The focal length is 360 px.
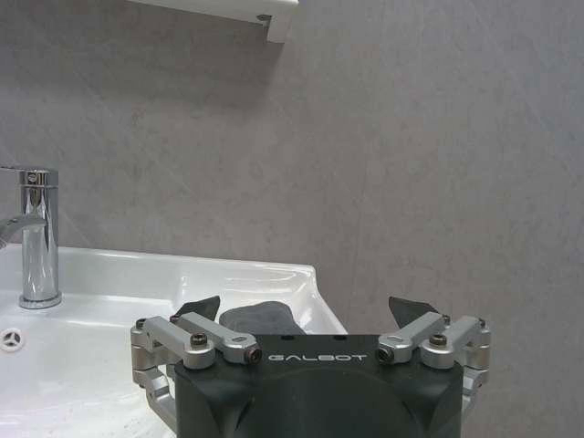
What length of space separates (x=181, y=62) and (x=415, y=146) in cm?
41.7

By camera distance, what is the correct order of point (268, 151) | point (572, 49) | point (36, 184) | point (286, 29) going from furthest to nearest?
1. point (572, 49)
2. point (268, 151)
3. point (286, 29)
4. point (36, 184)

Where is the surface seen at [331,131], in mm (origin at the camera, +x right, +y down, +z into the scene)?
(76, -152, 602)

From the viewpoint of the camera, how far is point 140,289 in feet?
1.81

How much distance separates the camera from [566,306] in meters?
0.70

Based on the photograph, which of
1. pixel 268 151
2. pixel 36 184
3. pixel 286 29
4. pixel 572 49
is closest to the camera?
pixel 36 184

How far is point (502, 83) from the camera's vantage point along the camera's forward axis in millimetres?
636

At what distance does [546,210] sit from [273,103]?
1.824ft

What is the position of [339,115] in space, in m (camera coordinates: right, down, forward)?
(0.090, -0.180, 0.601)

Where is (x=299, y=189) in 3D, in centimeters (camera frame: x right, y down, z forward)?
(2.2, -5.5, 60.5)

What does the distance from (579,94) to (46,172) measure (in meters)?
0.91

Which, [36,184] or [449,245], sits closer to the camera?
[36,184]

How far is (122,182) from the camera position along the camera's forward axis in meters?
0.56

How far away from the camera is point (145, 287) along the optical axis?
21.79 inches

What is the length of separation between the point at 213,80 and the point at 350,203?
1.000 ft

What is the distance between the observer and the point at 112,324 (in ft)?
1.54

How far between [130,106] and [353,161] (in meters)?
0.37

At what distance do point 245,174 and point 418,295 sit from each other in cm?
38.7

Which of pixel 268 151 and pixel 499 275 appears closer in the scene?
pixel 268 151

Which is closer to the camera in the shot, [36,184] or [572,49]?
[36,184]

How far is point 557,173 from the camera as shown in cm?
67.0

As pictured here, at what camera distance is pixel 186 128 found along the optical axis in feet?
1.86

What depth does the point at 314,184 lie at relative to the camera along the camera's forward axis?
60.8 cm
